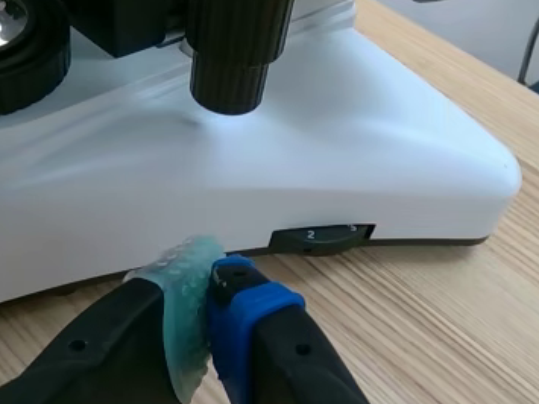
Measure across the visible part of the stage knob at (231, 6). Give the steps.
Actual size: about 2.5 cm
Edge pixels: (189, 1), (290, 14)
Apparent size = sqrt((290 - 189)^2 + (14 - 1)^2) = 102 px
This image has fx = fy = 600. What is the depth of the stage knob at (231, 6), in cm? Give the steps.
Distance = focal length * actual size / apparent size = 600 * 2.5 / 102 = 14.7 cm
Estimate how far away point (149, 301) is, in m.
0.102
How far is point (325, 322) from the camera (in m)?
0.229
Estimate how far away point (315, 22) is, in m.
0.232
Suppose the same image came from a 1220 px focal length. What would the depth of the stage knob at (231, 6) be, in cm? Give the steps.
Distance = focal length * actual size / apparent size = 1220 * 2.5 / 102 = 29.9 cm
